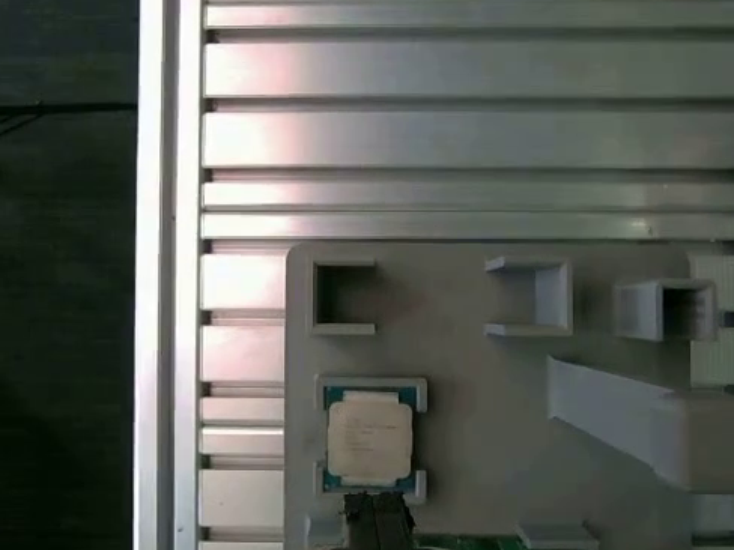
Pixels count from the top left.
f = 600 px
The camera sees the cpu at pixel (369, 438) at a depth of 30 cm.
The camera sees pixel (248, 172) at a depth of 33 cm.
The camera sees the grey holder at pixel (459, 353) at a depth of 32 cm.
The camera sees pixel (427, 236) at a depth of 33 cm.
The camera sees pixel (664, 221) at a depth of 34 cm.
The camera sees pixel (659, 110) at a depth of 34 cm.
